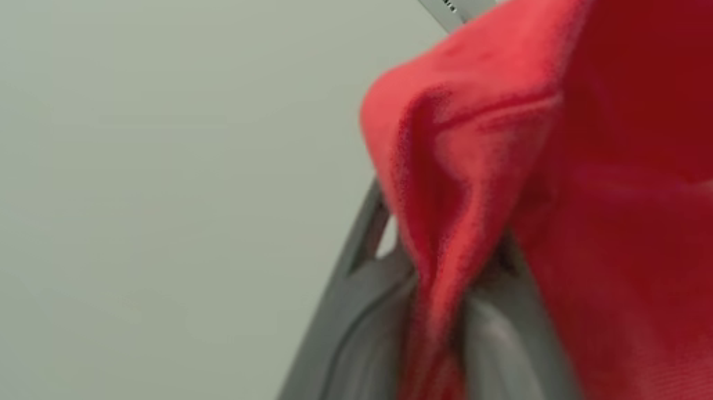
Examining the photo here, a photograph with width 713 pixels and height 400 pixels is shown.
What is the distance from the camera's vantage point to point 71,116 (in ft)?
1.70

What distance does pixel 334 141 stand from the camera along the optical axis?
2.015ft

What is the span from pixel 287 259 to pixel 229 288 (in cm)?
5.4

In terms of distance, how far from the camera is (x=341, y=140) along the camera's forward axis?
619 mm

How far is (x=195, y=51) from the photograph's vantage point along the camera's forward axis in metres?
0.57

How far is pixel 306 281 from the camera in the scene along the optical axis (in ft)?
1.86

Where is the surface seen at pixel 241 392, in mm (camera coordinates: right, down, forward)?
(-84, 143, 527)

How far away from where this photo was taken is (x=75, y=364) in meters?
0.48

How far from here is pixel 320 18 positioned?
2.096 ft

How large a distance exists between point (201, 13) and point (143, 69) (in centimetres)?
7.7

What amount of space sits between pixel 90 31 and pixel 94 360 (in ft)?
0.83

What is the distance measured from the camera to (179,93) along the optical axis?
22.04 inches

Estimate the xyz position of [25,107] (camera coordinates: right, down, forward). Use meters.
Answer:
(-0.241, -0.069, 0.504)

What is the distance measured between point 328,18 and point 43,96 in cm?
26.4

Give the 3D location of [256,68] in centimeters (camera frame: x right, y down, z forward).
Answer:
(-8.7, -11.8, 59.7)

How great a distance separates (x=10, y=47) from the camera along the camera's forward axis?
1.672 feet
